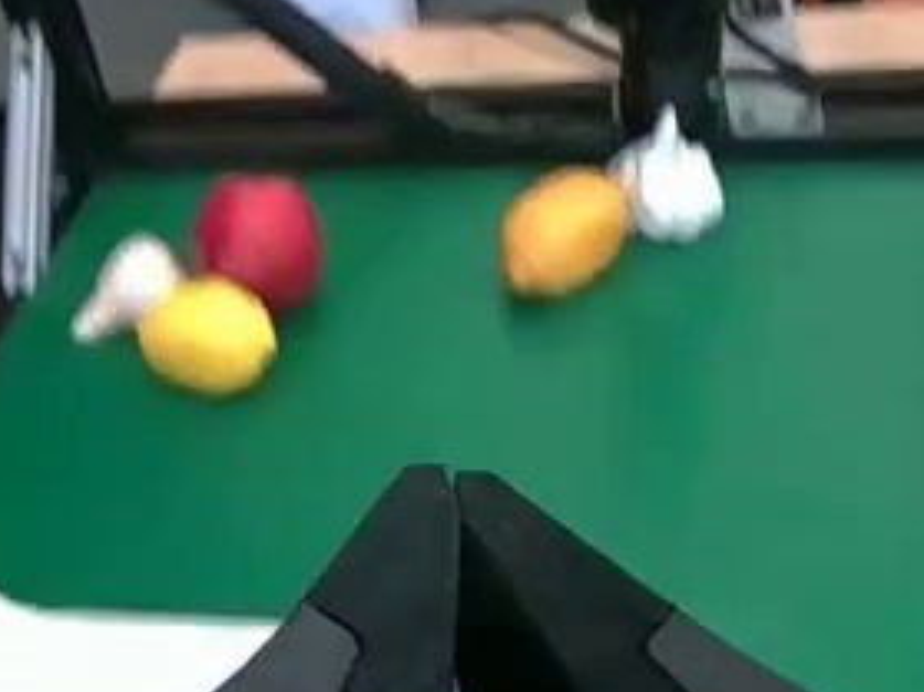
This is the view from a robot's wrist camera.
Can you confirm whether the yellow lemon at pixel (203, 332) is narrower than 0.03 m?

Nope

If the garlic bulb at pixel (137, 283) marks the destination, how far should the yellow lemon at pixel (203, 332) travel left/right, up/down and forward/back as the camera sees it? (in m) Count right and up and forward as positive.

(-0.040, 0.025, 0.044)

